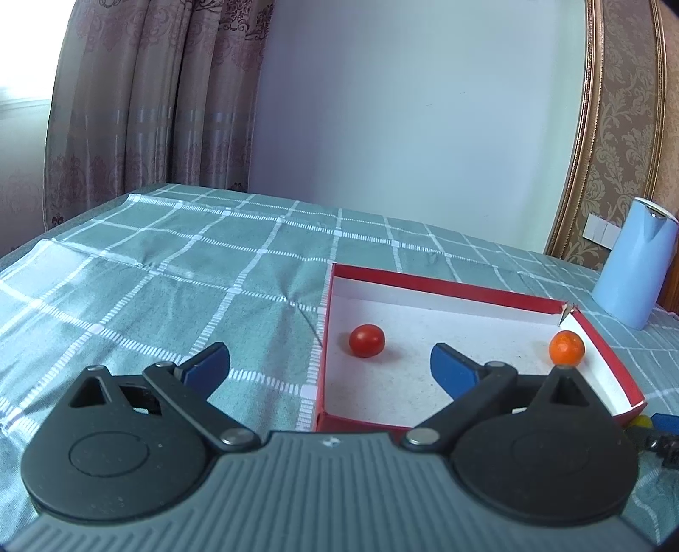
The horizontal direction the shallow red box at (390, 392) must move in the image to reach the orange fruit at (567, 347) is right.
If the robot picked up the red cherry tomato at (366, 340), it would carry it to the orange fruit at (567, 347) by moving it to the right in the frame.
